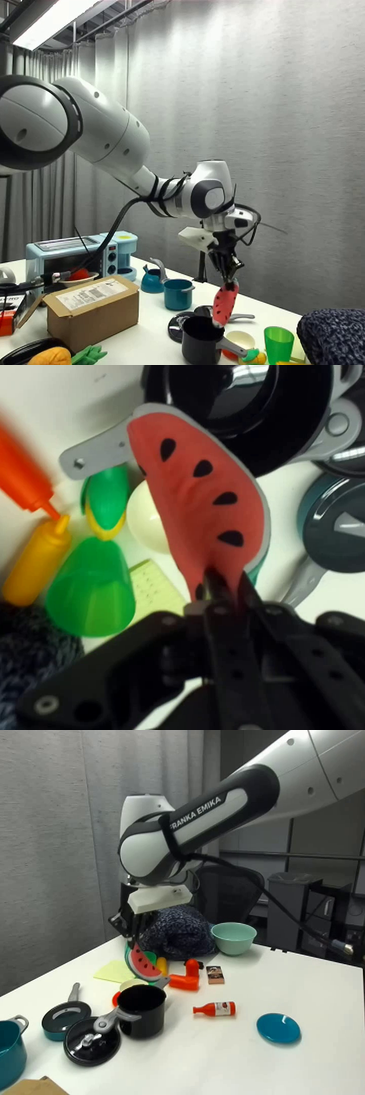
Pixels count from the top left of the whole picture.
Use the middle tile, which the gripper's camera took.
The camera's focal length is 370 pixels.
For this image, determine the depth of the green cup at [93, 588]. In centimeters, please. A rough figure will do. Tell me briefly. That's 38cm.
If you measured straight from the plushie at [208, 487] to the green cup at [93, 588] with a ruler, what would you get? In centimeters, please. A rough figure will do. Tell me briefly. Straight line: 23cm.
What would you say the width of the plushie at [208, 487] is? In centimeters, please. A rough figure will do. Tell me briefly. The plushie at [208, 487]: about 5cm.
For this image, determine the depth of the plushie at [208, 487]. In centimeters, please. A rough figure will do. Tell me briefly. 18cm.
